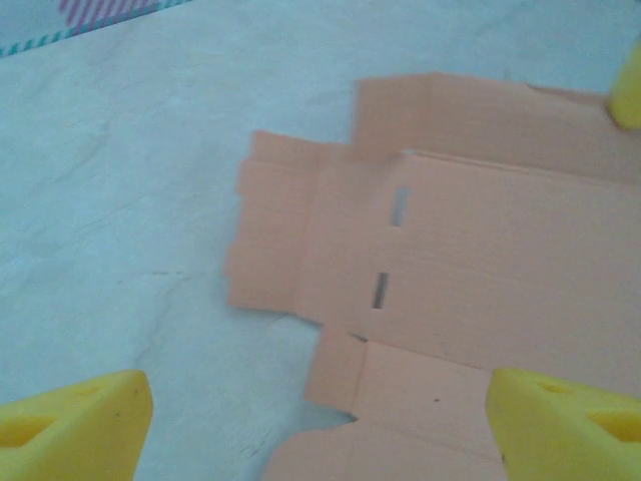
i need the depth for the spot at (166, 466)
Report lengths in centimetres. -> around 18.9cm
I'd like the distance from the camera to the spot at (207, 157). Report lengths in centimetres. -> around 28.7cm
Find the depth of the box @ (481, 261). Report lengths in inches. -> around 7.7in
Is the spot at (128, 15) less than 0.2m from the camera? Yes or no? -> no
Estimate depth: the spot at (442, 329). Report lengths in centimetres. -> around 20.6cm
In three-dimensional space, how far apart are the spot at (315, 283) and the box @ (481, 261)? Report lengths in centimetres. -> around 8.7cm
